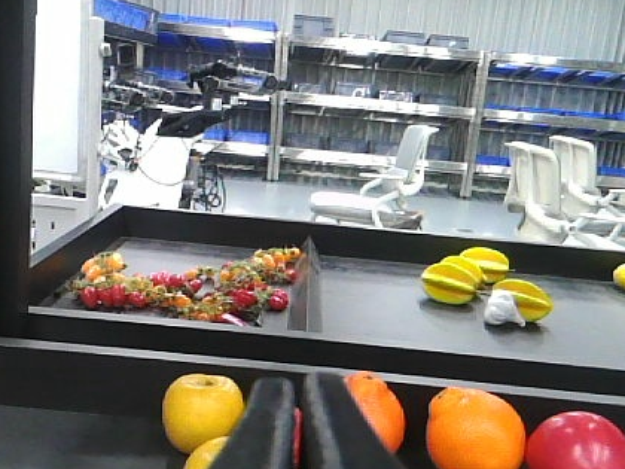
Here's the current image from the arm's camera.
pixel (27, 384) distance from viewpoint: 77.3 cm.
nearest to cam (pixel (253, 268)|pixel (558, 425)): Pixel (558, 425).
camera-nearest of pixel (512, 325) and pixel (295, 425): Pixel (295, 425).
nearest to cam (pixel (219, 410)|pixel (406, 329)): Pixel (219, 410).
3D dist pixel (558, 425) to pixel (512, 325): 55.0 cm.
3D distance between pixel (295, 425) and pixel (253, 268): 122.3 cm.
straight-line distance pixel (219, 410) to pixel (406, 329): 50.4 cm.
